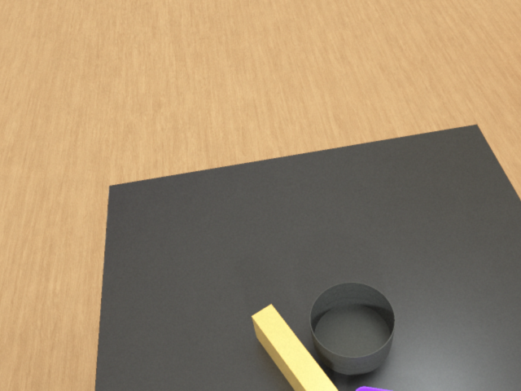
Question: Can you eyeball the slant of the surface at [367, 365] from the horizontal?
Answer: Around 87°

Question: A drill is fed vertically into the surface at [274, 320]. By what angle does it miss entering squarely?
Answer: Around 0°

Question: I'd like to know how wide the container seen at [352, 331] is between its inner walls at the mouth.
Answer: Around 5.1 inches

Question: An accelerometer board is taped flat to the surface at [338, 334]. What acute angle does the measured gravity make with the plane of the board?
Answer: Around 90°

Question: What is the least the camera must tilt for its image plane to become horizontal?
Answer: Around 43°

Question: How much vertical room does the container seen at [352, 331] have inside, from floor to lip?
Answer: Around 2.4 inches

